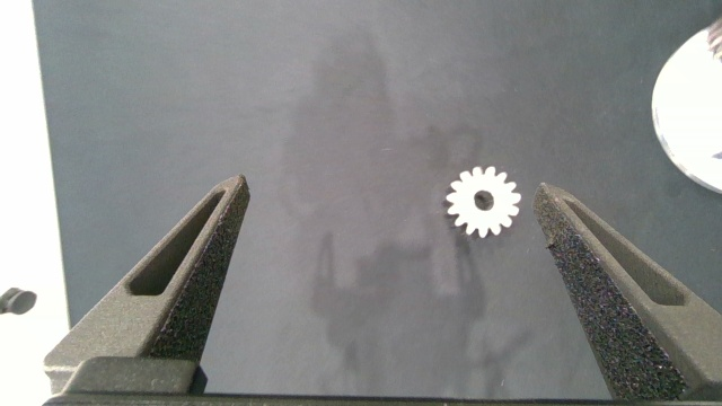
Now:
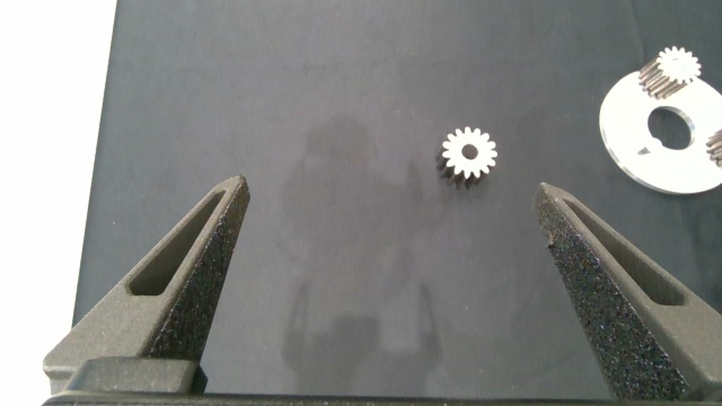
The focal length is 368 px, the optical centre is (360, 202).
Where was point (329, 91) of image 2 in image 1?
[299, 136]
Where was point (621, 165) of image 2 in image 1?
[688, 173]
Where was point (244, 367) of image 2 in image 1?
out of view
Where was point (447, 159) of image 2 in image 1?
[455, 216]
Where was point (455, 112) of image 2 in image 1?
[461, 135]
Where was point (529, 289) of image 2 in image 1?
[577, 349]
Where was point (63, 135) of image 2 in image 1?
[16, 247]
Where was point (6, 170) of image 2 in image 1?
out of view
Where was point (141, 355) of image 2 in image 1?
on the gripper
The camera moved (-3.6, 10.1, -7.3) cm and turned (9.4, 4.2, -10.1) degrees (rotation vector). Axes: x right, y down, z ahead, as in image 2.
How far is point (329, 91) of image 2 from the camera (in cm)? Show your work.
Same point in image 1: (299, 136)
Lens distortion: small
With the camera's turn undone = (299, 136) rotated by (-9.4, -4.2, 10.1) degrees = (280, 184)
Shift in y = 184 - 91 = 93 px
Pixels from centre = 184 - 202 = -18 px
Depth = (focal length * move down - pixels from centre * move ahead) / shift = (368 * 10.1 - (-18) * (-7.3)) / 93 = (3716.8 - 131.4) / 93 = 3585.4 / 93 = 38.6 cm
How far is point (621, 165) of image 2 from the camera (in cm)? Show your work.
Same point in image 1: (688, 173)
Lens distortion: small
With the camera's turn undone = (688, 173) rotated by (-9.4, -4.2, 10.1) degrees = (641, 286)
Shift in y = 286 - 165 = 121 px
Pixels from centre = 286 - 202 = 84 px
Depth = (focal length * move down - pixels from centre * move ahead) / shift = (368 * 10.1 - 84 * (-7.3)) / 121 = (3716.8 - (-613.2)) / 121 = 4330 / 121 = 35.8 cm
